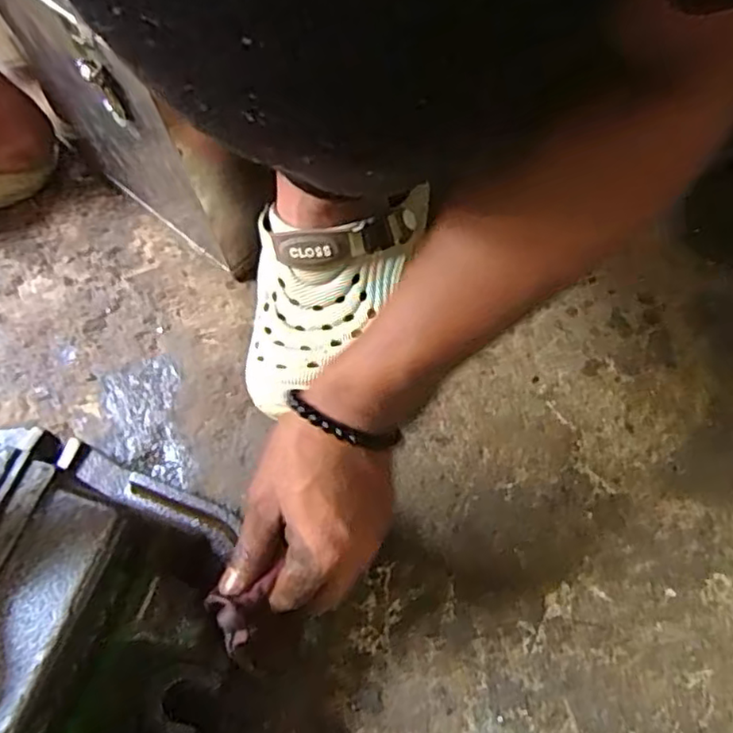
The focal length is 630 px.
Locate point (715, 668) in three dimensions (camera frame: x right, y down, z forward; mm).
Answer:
(231, 200, 385)

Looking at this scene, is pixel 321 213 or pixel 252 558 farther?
pixel 321 213

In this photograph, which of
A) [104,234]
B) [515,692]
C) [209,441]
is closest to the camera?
[515,692]

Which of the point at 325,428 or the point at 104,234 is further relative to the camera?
the point at 104,234

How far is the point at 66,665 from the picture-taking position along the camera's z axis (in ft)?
1.021

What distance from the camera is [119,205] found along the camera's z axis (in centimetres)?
62.9

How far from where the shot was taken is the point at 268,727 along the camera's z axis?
38.9cm

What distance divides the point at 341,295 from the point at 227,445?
0.145 metres

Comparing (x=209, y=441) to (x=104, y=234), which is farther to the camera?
(x=104, y=234)

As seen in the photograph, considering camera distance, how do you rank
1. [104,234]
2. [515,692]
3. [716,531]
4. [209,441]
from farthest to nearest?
[104,234] > [209,441] > [716,531] > [515,692]

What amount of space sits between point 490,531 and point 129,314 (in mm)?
354

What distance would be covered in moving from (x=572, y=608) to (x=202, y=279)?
406mm

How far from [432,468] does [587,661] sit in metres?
0.171

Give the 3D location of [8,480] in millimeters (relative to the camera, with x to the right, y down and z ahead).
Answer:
(-188, 62, 345)

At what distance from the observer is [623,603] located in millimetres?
410

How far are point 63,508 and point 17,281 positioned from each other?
1.080ft

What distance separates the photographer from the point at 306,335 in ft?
1.570

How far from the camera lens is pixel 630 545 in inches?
16.91

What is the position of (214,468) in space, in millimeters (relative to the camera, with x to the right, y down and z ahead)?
(-115, 80, 488)

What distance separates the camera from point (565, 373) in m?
0.500

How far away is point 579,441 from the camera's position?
0.472m

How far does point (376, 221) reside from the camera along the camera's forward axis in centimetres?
47.5

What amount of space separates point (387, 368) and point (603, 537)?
237 millimetres
